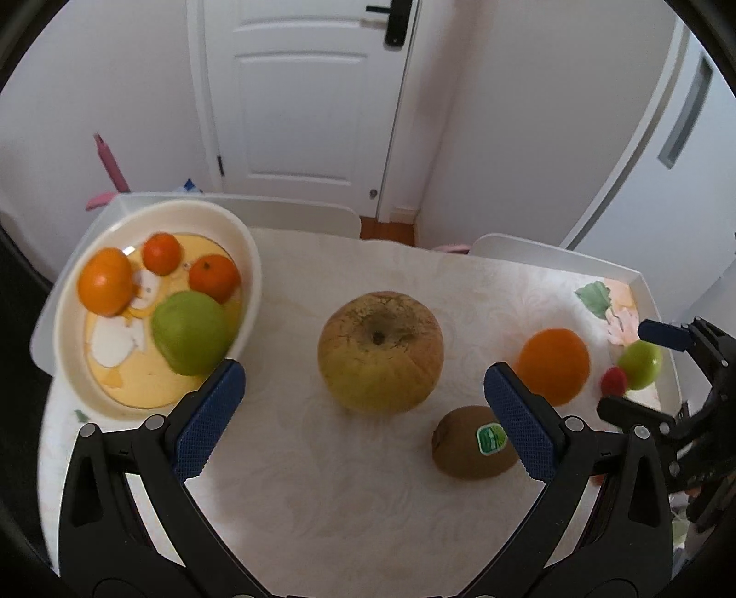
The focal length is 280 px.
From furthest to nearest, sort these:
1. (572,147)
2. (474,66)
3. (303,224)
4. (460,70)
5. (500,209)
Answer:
1. (460,70)
2. (474,66)
3. (500,209)
4. (572,147)
5. (303,224)

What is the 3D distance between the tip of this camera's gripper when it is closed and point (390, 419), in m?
0.066

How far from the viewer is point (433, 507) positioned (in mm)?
132

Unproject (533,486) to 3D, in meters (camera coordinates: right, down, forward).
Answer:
(0.122, 0.151, 0.139)

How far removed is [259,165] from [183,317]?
3.876 feet

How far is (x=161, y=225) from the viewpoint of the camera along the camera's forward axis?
0.211 m

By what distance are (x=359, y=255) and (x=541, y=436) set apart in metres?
0.196

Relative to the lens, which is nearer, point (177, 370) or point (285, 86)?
point (177, 370)

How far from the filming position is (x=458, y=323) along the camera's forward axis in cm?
21.4

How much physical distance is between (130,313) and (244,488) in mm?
162

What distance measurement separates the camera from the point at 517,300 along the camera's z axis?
0.235 m

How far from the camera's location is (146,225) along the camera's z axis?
0.666 ft

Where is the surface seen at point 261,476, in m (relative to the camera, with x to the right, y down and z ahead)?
(-0.064, 0.118, 0.132)

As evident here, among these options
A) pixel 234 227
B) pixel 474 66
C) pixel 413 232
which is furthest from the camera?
pixel 413 232

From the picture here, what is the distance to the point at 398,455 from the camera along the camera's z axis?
152mm

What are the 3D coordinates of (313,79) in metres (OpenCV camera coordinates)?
(-0.188, -0.711, 0.803)

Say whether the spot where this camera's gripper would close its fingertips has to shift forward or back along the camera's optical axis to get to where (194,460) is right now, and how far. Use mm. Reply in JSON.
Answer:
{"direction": "back", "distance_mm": 71}

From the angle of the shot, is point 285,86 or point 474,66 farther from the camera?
point 285,86

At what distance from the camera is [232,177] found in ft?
3.818

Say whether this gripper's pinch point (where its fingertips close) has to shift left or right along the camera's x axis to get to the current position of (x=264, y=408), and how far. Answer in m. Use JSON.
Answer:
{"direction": "left", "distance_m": 0.065}

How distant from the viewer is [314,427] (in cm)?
15.7

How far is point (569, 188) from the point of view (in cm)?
30.7

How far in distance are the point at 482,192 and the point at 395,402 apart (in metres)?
0.616

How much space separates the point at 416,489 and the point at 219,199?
0.267m

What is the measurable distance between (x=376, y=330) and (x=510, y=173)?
502 mm

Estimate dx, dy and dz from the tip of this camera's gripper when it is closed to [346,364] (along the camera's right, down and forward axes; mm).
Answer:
(-10, 5, 2)

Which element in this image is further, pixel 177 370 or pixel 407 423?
pixel 407 423
